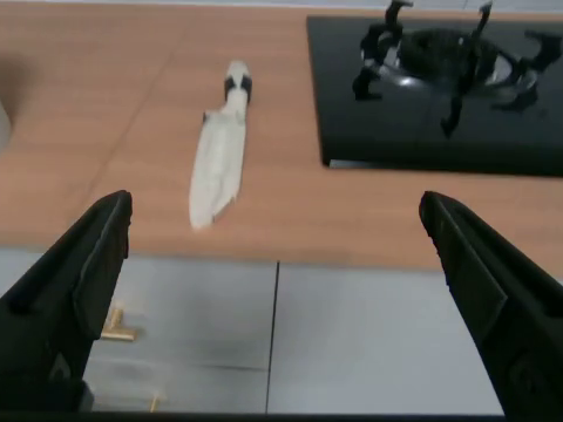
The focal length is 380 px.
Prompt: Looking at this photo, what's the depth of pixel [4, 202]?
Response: 0.290 m

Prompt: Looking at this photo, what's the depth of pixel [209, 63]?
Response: 0.510 m

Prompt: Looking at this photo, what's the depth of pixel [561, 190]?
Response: 0.351 m

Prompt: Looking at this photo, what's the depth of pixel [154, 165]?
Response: 0.338 m

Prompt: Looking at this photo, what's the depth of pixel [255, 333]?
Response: 0.407 m

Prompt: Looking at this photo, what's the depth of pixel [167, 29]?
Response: 0.592 m

